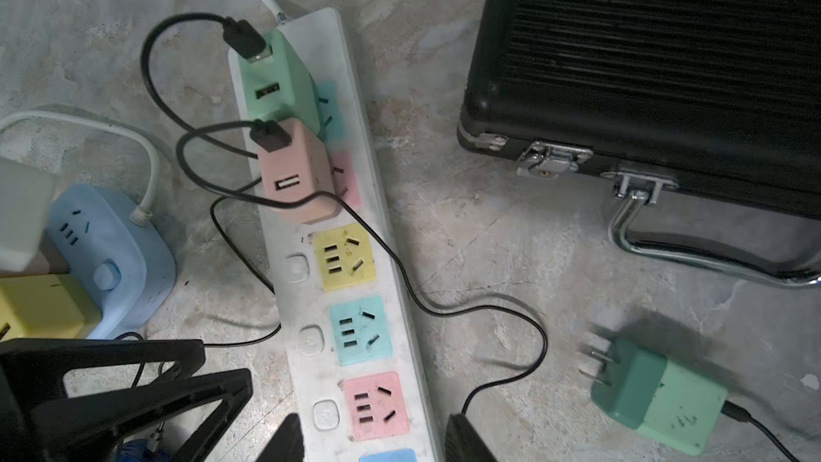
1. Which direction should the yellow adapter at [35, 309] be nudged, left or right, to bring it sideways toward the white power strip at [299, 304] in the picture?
Right
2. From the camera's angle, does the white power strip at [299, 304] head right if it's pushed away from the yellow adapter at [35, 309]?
Yes
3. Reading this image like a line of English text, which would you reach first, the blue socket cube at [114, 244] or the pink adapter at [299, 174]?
The blue socket cube
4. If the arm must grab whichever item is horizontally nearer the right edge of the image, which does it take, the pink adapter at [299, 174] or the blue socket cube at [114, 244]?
The pink adapter
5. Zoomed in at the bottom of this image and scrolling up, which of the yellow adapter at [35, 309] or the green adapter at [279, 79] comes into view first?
The yellow adapter
